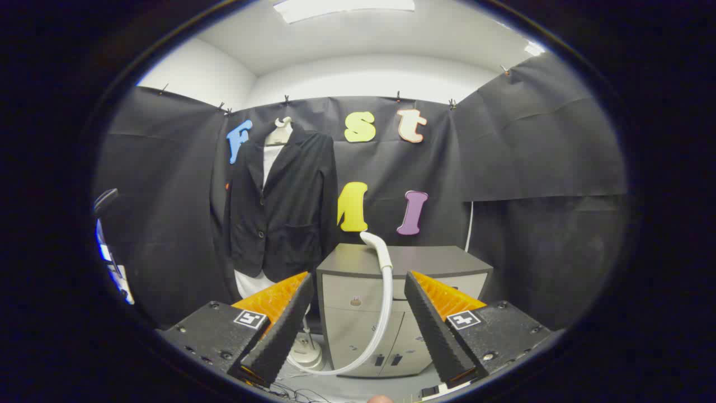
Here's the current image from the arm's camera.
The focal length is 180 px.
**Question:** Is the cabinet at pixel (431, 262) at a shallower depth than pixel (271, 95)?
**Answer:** Yes

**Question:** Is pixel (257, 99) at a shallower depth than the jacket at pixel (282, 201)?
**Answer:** No

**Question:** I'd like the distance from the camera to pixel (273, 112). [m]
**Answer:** It's about 1.109 meters away.

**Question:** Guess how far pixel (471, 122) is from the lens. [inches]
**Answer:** Approximately 33.2 inches.

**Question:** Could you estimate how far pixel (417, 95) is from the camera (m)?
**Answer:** Somewhere near 1.078 meters.

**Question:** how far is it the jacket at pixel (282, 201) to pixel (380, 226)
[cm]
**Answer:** Around 67.9 centimeters, point to point.

